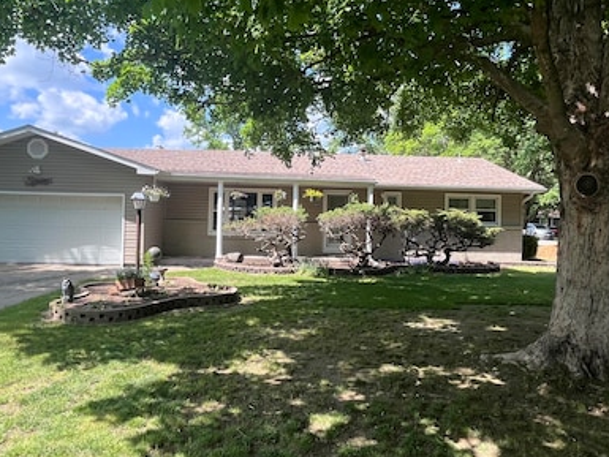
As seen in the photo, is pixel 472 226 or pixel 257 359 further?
pixel 472 226

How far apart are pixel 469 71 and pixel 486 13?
4.71 ft

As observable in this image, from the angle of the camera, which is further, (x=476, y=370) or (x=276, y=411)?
(x=476, y=370)

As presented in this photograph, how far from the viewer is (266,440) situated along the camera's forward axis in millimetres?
3564

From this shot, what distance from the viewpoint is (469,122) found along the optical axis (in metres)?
11.3

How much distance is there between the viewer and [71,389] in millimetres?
4432

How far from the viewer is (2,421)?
12.3 feet

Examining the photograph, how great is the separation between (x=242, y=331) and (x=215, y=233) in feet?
36.4

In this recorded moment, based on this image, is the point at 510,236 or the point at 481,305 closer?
the point at 481,305

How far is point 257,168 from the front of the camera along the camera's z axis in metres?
17.8

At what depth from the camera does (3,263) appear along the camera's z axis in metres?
14.6

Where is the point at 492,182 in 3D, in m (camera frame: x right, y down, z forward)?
(6.81, -1.69, 18.32)

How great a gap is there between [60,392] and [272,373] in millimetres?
1879

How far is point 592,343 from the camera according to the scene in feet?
15.4

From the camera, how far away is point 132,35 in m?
8.25

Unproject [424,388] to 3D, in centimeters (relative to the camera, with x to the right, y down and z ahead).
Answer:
(107, 142, 457)

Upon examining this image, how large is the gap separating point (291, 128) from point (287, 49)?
311cm

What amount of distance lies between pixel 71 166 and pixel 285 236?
6.65m

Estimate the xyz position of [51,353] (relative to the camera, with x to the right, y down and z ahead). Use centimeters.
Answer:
(-275, 135, 549)

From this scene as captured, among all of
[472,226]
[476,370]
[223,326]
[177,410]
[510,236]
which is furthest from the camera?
[510,236]

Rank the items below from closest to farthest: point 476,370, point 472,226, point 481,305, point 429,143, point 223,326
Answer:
1. point 476,370
2. point 223,326
3. point 481,305
4. point 472,226
5. point 429,143

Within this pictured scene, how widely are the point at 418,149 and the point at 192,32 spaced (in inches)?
1484

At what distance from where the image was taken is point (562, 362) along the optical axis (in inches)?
188
